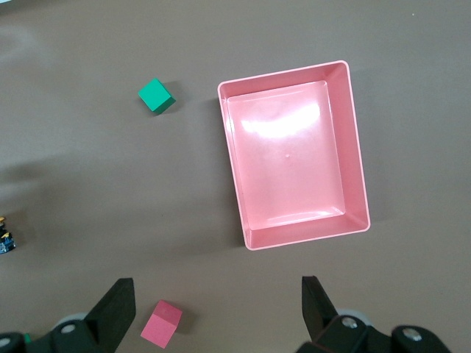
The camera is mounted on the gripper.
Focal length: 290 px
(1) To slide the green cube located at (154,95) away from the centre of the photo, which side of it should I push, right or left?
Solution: Right
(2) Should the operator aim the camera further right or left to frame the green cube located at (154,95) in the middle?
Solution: Left
